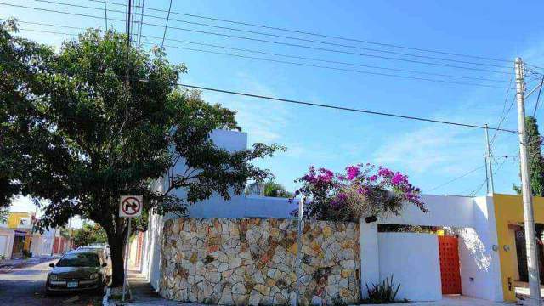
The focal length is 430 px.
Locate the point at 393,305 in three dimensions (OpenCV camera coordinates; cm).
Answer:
(341, 426, 1214)

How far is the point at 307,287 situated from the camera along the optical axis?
11906 millimetres

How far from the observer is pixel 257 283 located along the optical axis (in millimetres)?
11586

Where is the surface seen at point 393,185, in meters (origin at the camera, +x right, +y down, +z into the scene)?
(3.70, 0.99, 13.18)

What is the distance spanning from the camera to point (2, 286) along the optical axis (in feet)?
51.2

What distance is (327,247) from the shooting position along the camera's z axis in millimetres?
12414

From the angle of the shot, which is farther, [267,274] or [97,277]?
[97,277]

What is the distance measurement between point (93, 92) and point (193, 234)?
4.81 m

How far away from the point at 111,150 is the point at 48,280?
15.7 feet

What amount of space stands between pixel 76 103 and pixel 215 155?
3941 millimetres

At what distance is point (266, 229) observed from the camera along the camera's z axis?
12.0 meters

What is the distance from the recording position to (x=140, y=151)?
12016 millimetres

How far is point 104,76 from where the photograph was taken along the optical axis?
11633 mm

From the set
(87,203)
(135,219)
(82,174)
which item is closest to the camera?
(82,174)

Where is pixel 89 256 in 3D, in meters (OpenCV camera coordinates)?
(-6.59, 3.73, 15.71)

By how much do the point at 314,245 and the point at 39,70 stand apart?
888 cm

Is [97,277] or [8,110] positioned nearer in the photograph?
[8,110]

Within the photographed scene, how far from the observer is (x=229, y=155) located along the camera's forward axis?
1316cm

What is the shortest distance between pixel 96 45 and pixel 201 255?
664 centimetres

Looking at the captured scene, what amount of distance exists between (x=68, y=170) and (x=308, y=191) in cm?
703

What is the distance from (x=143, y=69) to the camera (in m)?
12.5

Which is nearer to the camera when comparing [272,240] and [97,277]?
[272,240]

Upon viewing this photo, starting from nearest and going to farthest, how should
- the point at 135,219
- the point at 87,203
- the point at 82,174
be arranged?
1. the point at 82,174
2. the point at 87,203
3. the point at 135,219
